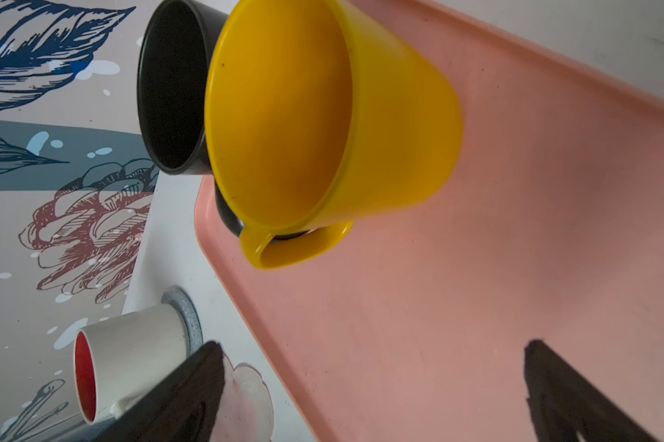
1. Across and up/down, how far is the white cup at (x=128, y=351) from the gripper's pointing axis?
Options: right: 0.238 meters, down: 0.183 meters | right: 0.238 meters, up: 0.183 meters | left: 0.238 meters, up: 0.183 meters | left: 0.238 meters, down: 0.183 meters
left: 0.238 meters, down: 0.183 meters
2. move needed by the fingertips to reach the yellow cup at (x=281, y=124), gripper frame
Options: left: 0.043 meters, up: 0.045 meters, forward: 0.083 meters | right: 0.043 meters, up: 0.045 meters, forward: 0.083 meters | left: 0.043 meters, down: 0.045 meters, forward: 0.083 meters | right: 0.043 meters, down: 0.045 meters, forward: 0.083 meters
left: 0.043 meters, up: 0.045 meters, forward: 0.083 meters
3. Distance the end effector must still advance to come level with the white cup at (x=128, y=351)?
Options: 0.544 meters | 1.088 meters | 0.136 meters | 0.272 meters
0.136 meters
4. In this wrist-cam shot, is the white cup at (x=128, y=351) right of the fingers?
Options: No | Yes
No
